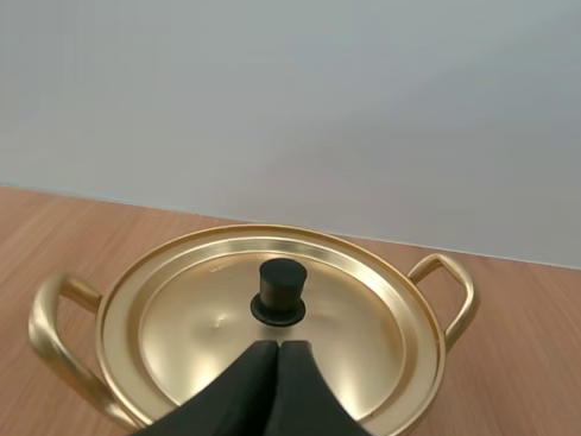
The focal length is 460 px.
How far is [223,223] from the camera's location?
436 millimetres

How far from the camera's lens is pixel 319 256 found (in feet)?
0.957

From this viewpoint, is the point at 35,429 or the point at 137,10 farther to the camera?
the point at 137,10

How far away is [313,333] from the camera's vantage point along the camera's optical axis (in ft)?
0.724

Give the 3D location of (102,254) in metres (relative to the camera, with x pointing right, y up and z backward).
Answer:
(-0.146, -0.029, -0.372)

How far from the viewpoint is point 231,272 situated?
26.2 cm

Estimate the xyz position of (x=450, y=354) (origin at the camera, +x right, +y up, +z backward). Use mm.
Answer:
(115, -98, -319)

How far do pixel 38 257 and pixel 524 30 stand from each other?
1.326 feet

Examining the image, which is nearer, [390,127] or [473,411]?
[473,411]

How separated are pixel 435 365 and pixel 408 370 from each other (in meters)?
0.014

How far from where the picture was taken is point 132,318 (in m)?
0.222

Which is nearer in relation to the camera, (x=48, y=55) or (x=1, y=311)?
(x=1, y=311)

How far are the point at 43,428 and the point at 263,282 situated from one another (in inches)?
5.46

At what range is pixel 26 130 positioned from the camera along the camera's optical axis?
1.365ft

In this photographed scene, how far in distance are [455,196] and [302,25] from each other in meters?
0.200

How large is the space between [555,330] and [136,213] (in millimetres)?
375

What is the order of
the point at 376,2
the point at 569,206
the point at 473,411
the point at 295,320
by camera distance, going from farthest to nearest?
the point at 569,206 → the point at 376,2 → the point at 473,411 → the point at 295,320

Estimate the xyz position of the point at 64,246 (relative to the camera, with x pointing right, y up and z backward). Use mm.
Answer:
(-176, -23, -376)

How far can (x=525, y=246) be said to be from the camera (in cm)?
43.8

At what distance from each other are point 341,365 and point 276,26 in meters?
0.260

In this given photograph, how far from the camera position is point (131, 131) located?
1.344 ft

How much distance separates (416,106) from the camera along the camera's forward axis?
378 millimetres

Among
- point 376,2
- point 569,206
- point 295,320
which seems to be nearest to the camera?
point 295,320
